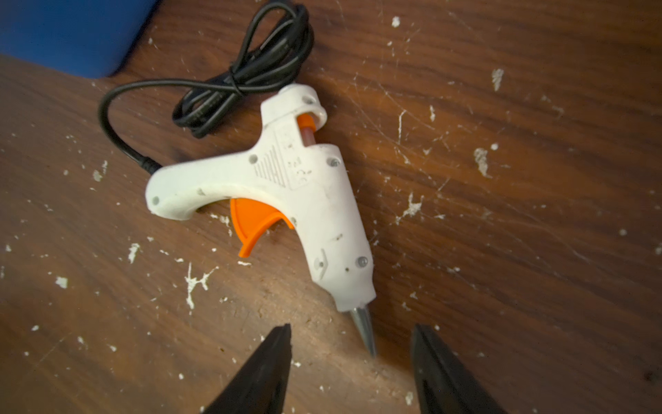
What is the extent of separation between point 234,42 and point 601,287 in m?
0.23

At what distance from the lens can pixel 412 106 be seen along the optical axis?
0.12 metres

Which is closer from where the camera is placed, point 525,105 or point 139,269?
point 525,105

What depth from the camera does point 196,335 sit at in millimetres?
148

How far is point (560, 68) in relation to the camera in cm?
10.3

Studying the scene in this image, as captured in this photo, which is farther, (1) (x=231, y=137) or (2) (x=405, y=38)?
(1) (x=231, y=137)

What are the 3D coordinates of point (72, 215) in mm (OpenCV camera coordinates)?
(-221, 5, 189)

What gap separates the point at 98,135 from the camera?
7.32 inches

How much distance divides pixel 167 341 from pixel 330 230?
0.14 meters

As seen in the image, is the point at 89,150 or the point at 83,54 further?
the point at 89,150

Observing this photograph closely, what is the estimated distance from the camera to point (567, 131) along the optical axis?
0.10 metres

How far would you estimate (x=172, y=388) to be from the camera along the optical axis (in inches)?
5.90

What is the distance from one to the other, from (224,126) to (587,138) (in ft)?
0.62

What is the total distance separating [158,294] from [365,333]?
14.6 cm

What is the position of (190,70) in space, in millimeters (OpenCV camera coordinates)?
(-107, -90, 162)

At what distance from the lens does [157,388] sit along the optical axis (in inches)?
6.03

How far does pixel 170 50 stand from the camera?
6.62 inches
